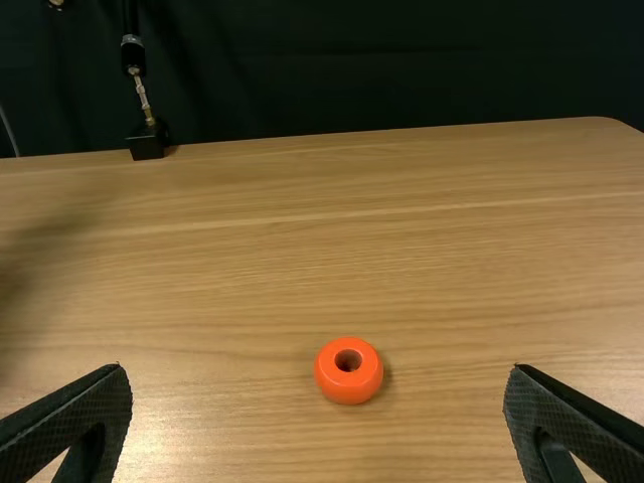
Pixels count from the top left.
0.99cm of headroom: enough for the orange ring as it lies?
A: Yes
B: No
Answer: B
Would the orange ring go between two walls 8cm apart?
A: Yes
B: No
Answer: A
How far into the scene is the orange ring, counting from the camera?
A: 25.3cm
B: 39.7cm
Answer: A
